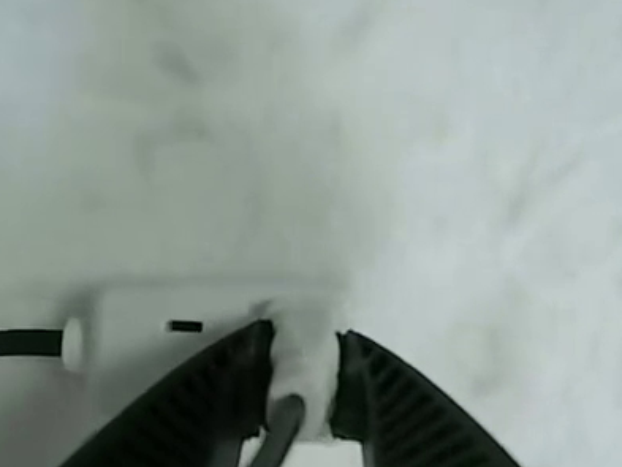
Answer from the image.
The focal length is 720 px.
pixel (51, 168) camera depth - 14.2 centimeters
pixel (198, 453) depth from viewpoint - 10.0 centimeters
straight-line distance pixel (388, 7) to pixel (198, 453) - 8.8 centimeters
